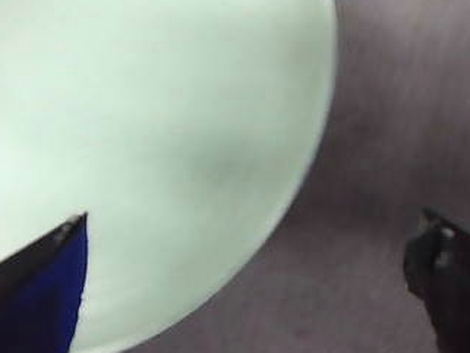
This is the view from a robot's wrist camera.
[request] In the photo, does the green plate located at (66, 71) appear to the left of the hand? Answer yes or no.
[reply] Yes.
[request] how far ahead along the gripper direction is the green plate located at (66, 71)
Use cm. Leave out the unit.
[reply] 14.1
